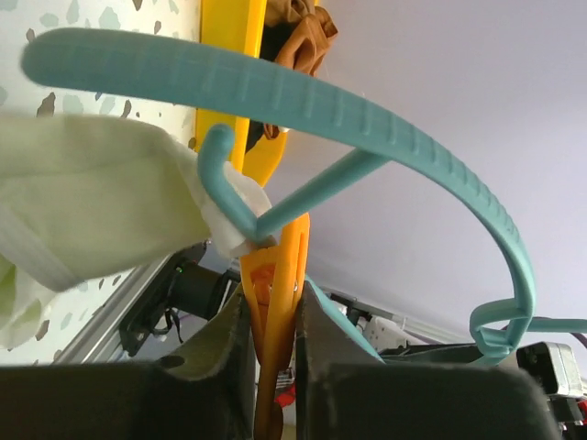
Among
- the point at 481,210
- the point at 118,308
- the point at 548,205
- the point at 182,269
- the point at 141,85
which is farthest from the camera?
the point at 548,205

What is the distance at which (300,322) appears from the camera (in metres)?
0.10

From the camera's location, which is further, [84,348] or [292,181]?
[292,181]

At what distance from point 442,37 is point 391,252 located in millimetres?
401

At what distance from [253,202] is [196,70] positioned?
2.32 inches

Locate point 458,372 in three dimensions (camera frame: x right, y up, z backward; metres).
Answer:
(0.015, -0.014, -0.033)

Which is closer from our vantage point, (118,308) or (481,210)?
(481,210)

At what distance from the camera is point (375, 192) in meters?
0.67

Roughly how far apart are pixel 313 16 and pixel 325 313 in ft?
1.14

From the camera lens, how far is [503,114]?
53.6 centimetres

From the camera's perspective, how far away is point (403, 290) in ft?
2.56

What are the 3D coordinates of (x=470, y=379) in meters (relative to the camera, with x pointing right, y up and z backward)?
(0.016, -0.014, -0.033)

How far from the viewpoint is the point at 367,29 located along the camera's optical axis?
512 mm

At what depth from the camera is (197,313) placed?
1.494 ft

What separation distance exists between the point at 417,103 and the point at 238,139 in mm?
321

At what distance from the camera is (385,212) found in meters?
0.69

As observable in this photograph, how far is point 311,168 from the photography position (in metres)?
0.67

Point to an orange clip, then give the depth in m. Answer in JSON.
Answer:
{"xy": [274, 275], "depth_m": 0.108}
